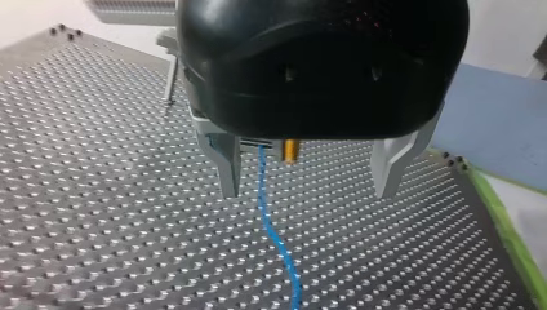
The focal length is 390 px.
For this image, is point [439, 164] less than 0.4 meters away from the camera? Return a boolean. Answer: False
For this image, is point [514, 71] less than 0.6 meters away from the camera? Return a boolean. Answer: False
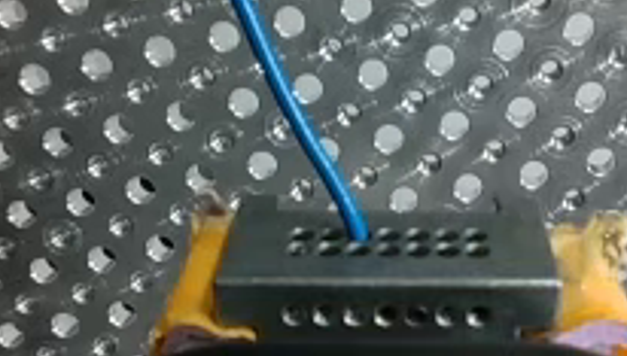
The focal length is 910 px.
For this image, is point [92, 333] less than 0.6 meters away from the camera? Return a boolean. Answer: True
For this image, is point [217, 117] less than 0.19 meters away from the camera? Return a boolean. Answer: False
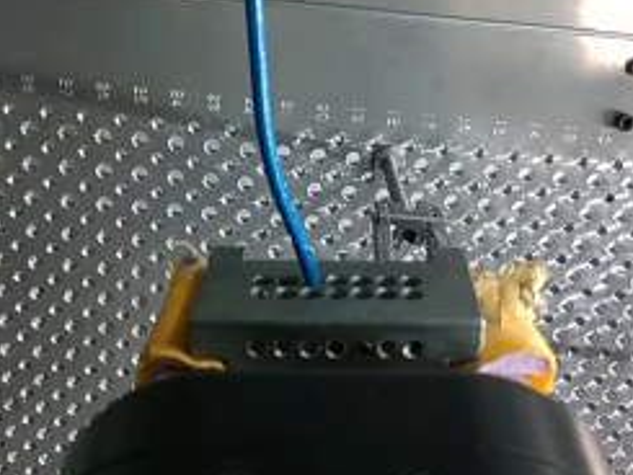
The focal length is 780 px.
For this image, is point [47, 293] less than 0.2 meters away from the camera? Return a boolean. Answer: False
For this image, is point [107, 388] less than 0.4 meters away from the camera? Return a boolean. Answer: False
